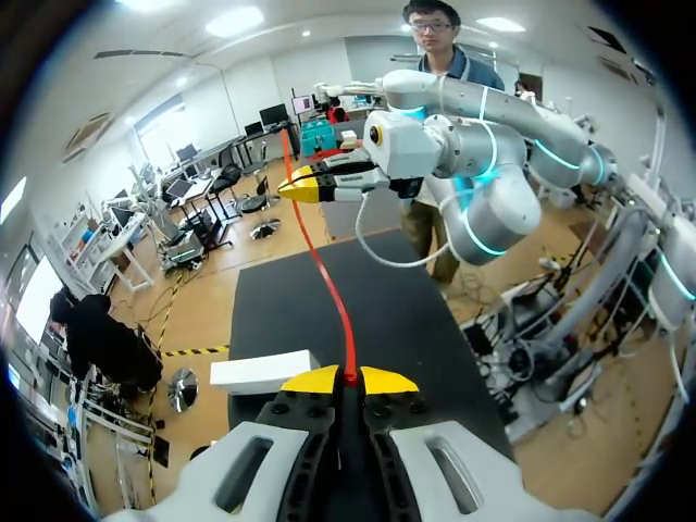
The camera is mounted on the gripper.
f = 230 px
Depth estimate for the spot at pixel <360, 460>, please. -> 0.389 m
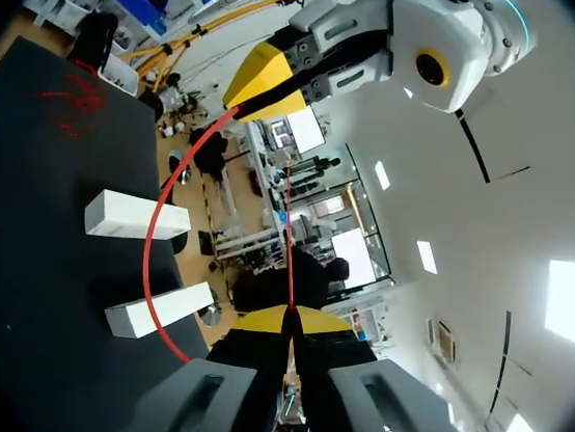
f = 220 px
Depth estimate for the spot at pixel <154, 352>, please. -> 0.380 m
